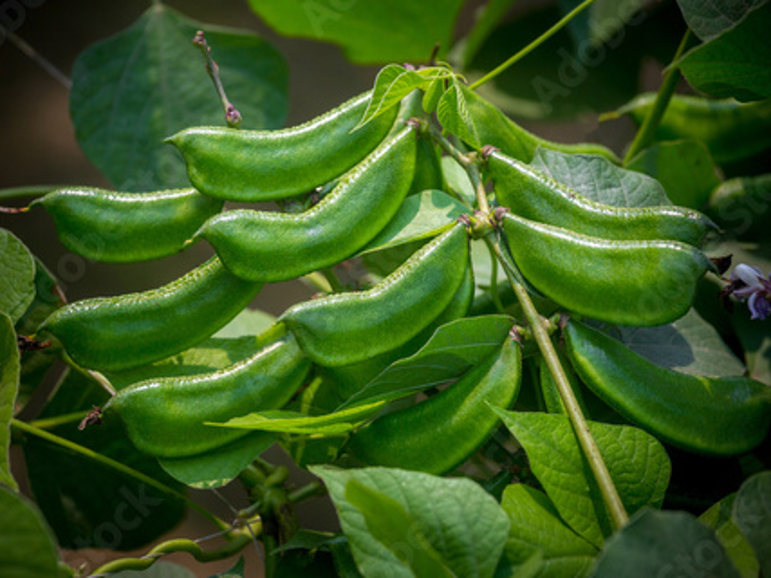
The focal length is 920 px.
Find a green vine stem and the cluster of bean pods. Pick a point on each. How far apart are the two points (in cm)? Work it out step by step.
Green vine stem: pixel (549, 354), depth: about 27.6 cm
Cluster of bean pods: pixel (369, 316), depth: about 27.7 cm
Gap across the image: about 5.6 cm
Depth gap = 27.7 - 27.6 = 0.1 cm
Distance = sqrt(gap across the image^2 + depth gap^2) = sqrt(5.6^2 + 0.1^2) = 5.6 cm
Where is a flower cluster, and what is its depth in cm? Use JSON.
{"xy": [753, 289], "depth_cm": 27.8}
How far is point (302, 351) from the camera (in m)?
0.283
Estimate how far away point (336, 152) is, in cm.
29.8
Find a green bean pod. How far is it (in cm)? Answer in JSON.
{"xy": [278, 154], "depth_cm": 29.4}
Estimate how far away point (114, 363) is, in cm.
29.4
